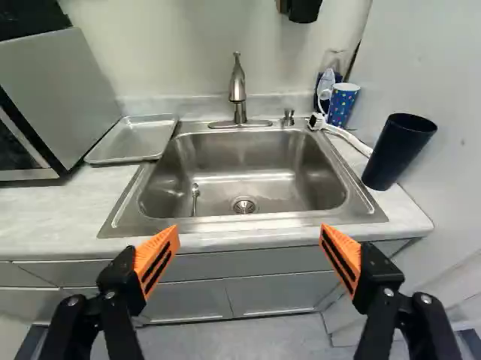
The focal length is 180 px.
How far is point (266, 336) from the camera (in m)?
0.904
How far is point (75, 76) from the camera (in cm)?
50.9
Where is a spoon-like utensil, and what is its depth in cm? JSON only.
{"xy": [195, 196], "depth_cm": 72.6}
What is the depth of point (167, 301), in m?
0.629
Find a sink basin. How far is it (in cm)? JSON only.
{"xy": [245, 175], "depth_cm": 79.7}
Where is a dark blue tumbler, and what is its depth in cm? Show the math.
Location: (398, 151)
Edges: (378, 138), (410, 162)
Size in the image = √((410 − 378)² + (162 − 138)²) = 40 px
Actual size ≈ 8.2 cm
Distance = focal length × actual size / size in the image = 180 × 8.2 / 40 = 36.9 cm
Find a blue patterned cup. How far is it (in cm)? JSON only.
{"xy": [344, 104], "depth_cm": 61.9}
